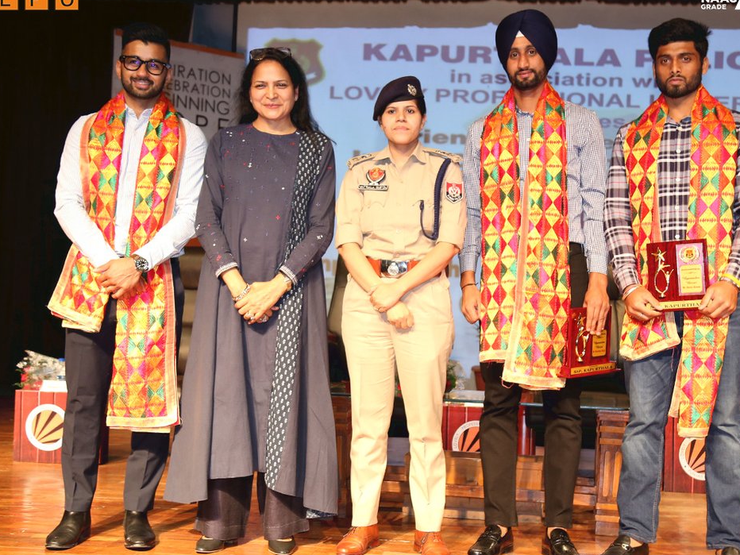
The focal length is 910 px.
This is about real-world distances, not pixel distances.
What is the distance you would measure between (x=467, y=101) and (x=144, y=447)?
145 inches

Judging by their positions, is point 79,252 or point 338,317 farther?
point 338,317

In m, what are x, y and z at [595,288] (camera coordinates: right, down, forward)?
(0.68, 0.03, 2.71)

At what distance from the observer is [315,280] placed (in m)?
2.95

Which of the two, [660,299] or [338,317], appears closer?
[660,299]

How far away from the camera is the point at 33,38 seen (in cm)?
682

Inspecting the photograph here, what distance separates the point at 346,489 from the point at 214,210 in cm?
108

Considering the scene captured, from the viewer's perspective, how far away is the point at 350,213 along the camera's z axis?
2.86 m

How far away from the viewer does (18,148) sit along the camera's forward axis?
6.84 m

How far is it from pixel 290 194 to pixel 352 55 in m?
3.38

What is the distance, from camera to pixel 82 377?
115 inches

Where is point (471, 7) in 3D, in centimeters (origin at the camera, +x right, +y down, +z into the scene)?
(67, -178, 595)

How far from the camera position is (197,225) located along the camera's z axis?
9.58ft

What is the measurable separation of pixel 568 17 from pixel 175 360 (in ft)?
12.9

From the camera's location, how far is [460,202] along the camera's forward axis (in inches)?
110

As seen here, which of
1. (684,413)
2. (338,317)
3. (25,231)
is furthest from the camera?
(25,231)

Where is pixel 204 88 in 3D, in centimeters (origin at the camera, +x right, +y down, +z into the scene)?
(-111, -127, 611)

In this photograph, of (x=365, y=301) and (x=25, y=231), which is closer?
(x=365, y=301)

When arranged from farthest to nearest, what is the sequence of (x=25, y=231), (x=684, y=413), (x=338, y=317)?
(x=25, y=231), (x=338, y=317), (x=684, y=413)

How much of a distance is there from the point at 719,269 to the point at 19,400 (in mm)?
3190

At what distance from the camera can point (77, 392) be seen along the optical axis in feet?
9.60

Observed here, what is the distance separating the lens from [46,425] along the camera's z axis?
428 centimetres

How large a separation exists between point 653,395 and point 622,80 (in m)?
3.55
